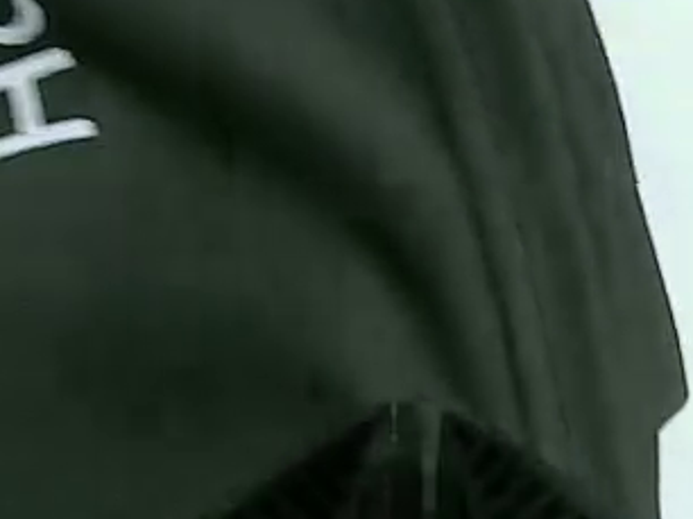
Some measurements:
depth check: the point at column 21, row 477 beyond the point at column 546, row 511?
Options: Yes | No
Yes
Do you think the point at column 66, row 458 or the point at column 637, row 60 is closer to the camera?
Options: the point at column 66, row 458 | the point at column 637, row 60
the point at column 66, row 458
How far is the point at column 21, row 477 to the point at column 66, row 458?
0.8 centimeters
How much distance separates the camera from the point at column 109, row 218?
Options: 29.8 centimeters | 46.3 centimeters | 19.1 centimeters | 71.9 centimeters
19.1 centimeters
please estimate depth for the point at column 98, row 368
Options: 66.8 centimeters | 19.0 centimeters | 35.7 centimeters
19.0 centimeters
